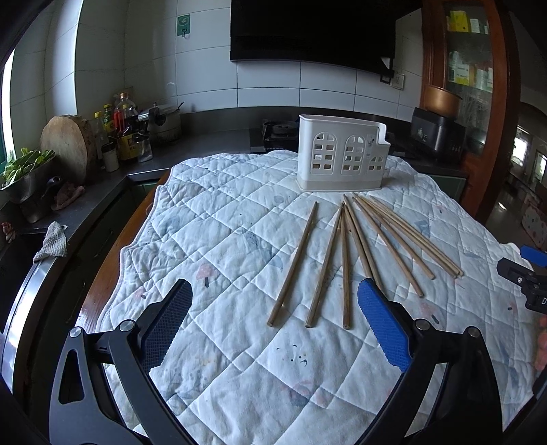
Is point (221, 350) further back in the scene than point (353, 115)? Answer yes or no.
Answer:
no
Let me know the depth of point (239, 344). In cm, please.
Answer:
17.0
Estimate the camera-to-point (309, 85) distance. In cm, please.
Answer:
95.0
